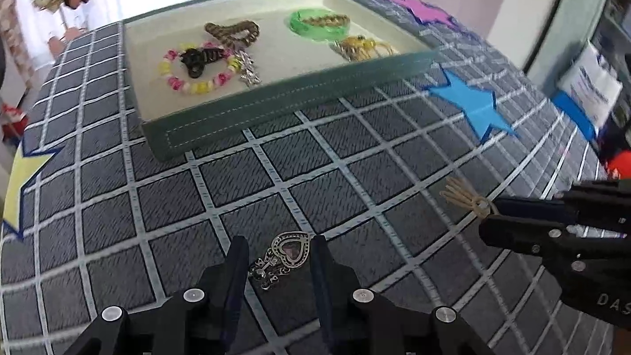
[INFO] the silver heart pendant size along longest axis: 3.6 cm
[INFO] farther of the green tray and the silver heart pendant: the green tray
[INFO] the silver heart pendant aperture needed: 1.7 cm
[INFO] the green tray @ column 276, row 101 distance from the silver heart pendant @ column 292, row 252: 10.0 cm
